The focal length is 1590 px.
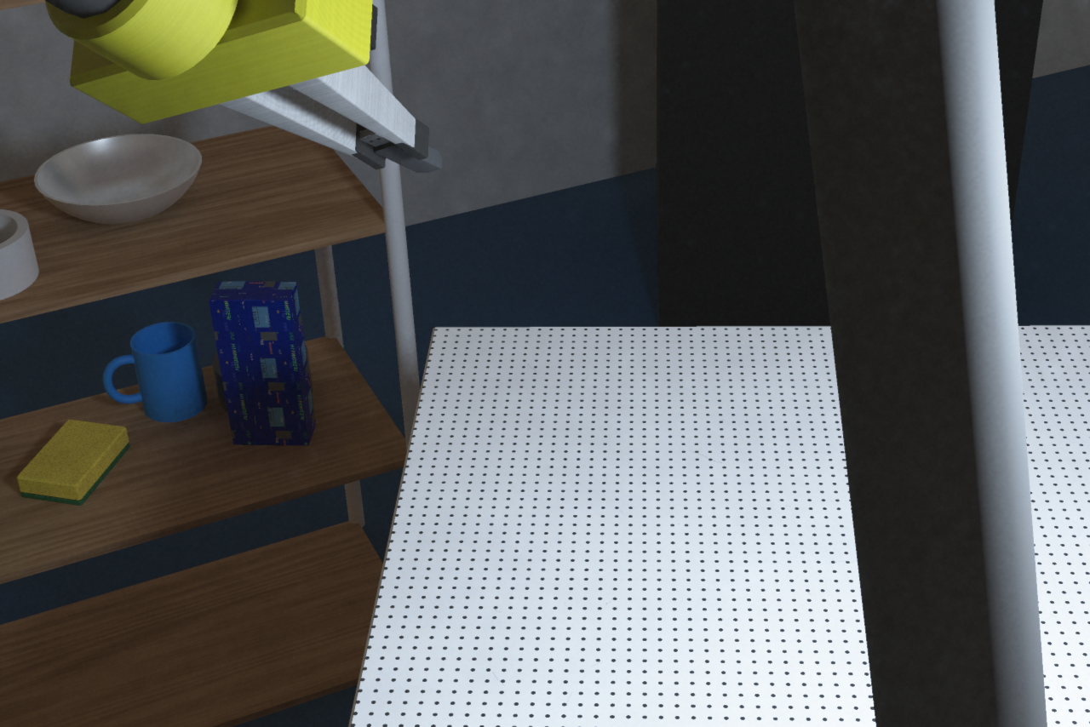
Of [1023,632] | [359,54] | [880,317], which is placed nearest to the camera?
[880,317]

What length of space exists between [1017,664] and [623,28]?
2.34 metres

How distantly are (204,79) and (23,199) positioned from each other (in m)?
0.96

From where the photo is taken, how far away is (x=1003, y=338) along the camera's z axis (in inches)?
18.59

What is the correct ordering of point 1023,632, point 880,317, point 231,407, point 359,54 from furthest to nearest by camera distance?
point 231,407 → point 359,54 → point 1023,632 → point 880,317

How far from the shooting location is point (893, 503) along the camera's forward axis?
0.49 meters

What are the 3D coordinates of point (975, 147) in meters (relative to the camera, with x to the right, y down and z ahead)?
(0.122, -0.061, 0.450)

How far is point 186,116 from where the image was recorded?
8.163 feet

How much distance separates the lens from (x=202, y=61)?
2.296 feet

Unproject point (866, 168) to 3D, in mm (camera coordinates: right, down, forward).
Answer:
(92, -55, 454)

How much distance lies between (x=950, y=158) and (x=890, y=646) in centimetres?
16.2

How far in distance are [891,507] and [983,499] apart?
2.8cm

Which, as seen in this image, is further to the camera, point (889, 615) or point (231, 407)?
point (231, 407)

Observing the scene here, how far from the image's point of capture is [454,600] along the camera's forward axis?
939 millimetres

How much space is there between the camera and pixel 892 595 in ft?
1.65

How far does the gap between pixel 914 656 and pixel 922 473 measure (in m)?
0.07

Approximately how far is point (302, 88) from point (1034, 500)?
0.54 metres

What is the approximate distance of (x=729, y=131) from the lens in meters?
2.24

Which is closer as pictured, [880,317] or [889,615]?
[880,317]

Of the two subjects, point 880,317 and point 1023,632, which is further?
point 1023,632

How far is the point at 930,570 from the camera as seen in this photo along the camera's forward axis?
0.49m

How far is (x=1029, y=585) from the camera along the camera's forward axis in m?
0.50

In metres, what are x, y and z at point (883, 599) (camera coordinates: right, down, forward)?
(0.108, 0.075, 0.507)
